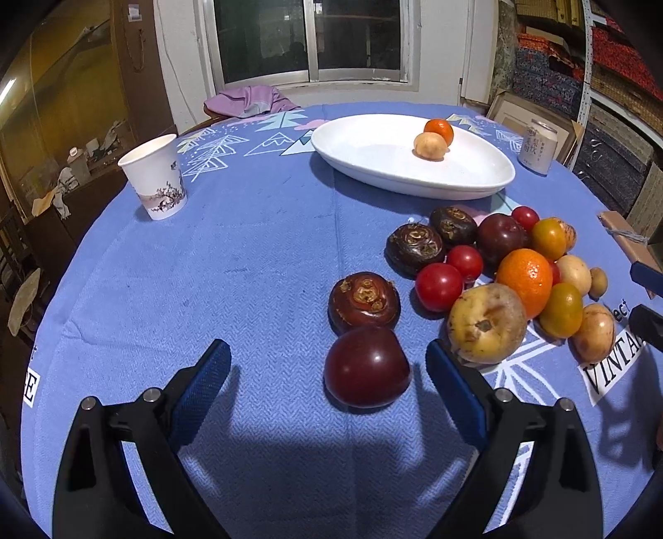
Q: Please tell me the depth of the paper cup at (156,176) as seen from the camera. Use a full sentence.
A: The camera sees the paper cup at (156,176) at a depth of 20.7 centimetres.
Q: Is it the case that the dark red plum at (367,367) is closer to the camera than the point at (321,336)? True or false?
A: True
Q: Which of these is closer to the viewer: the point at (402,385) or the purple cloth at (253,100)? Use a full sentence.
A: Out of the point at (402,385) and the purple cloth at (253,100), closest to the camera is the point at (402,385).
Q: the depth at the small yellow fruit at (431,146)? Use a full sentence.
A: The depth of the small yellow fruit at (431,146) is 27.2 centimetres.
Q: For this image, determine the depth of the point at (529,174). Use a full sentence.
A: Relative to the camera, the point at (529,174) sits at a depth of 30.1 centimetres.
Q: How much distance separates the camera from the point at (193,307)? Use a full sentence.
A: From where the picture was taken, the point at (193,307) is about 16.1 centimetres away.
